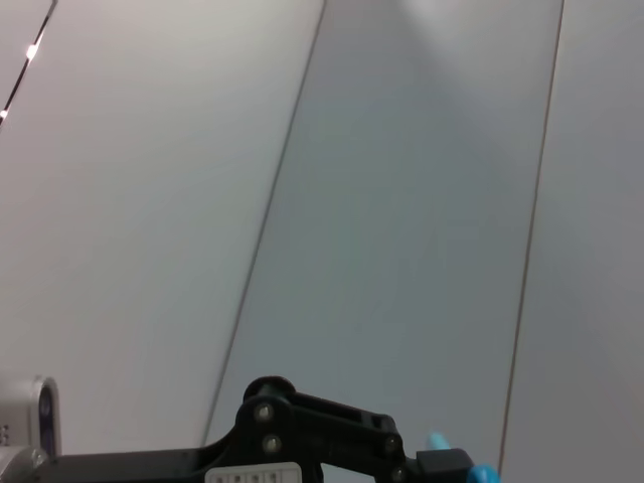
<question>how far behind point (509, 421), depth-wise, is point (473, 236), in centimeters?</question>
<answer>9.5 centimeters</answer>
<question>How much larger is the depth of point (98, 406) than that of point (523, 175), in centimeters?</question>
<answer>10.9 centimeters</answer>
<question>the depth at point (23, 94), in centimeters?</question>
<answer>68.2 centimeters</answer>
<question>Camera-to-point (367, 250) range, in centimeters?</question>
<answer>72.8 centimeters</answer>
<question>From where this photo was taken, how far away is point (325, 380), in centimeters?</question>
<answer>69.7 centimeters</answer>
